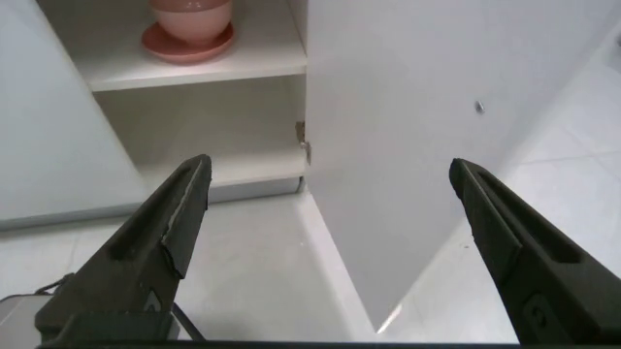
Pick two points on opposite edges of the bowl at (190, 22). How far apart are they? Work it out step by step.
Actual size ~ 12.2 cm
Opposite edges: (159, 22), (229, 22)
Size in the image = 229 - 159 = 70 px
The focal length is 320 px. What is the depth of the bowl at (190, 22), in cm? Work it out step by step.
Depth = focal length * actual size / size in the image = 320 * 12.2 / 70 = 55.8 cm
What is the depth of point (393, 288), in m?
0.478
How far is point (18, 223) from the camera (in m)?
0.817
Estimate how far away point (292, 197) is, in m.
0.903
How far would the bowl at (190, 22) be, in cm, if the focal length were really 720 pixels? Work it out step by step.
Depth = focal length * actual size / size in the image = 720 * 12.2 / 70 = 125.5 cm
